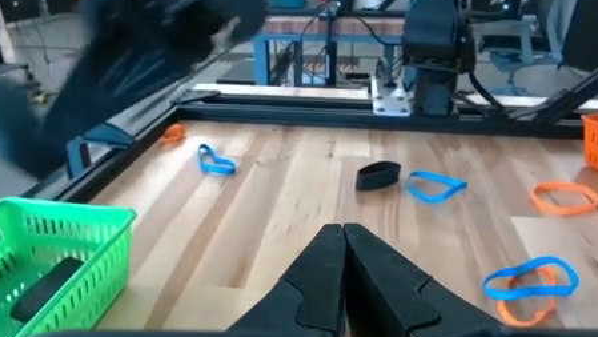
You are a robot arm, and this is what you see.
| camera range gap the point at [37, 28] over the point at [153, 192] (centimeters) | 469.2 |
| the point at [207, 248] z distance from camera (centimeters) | 36.4 |
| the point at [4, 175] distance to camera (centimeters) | 235.9 |
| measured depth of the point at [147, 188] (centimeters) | 45.8 |
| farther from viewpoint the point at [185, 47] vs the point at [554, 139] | point at [554, 139] |
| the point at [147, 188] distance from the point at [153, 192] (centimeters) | 1.4 |
